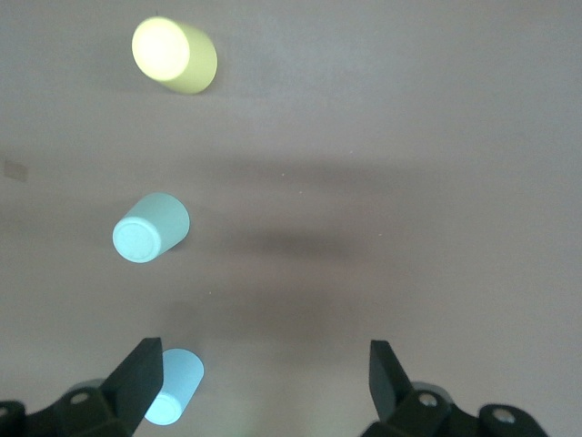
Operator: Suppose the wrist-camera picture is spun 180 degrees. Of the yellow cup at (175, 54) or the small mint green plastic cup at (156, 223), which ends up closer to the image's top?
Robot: the small mint green plastic cup
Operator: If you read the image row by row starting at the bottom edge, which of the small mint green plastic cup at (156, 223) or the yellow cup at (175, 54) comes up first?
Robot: the small mint green plastic cup
